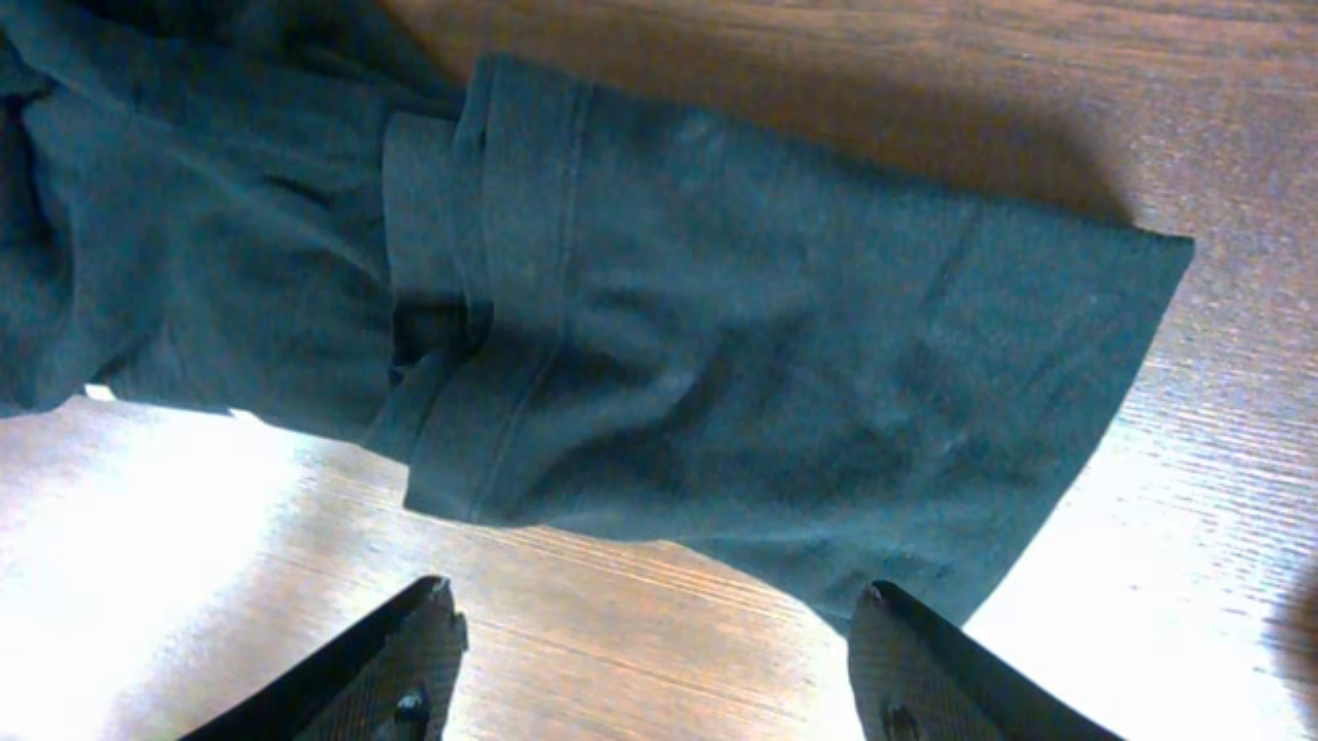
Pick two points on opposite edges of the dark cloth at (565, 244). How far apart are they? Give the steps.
True size ≈ 12.9 cm
Edge pixels: (494, 523), (605, 88)
Size in pixels = √((605 - 494)² + (523 - 88)²) = 449 px
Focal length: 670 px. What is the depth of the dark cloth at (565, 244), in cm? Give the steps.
Distance from the camera = focal length × true size / size in pixels = 670 × 12.9 / 449 = 19.2 cm
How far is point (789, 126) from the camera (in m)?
0.195
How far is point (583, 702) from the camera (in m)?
0.284
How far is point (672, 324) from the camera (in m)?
0.196
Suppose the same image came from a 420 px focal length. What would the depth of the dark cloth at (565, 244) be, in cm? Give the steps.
Distance from the camera = focal length × true size / size in pixels = 420 × 12.9 / 449 = 12.1 cm
